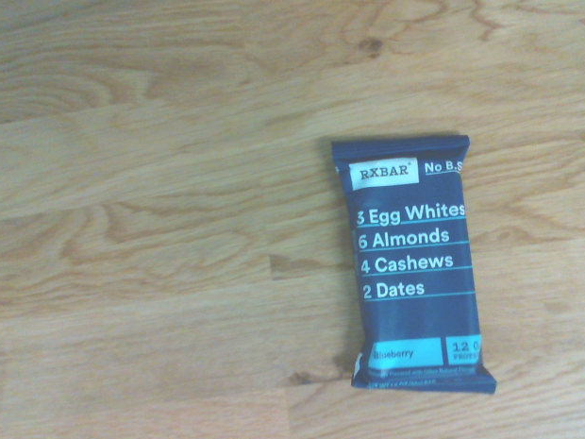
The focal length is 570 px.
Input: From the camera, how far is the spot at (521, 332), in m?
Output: 0.274 meters
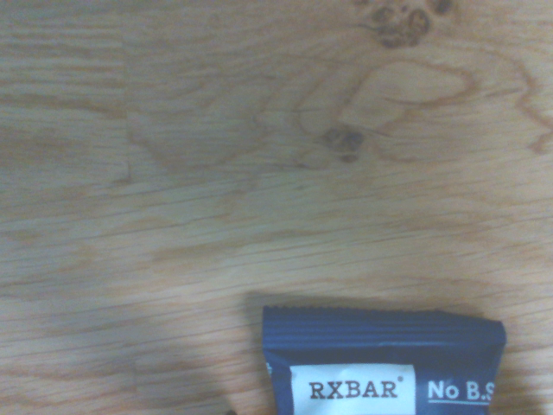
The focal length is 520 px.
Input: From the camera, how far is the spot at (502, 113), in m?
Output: 0.156 meters
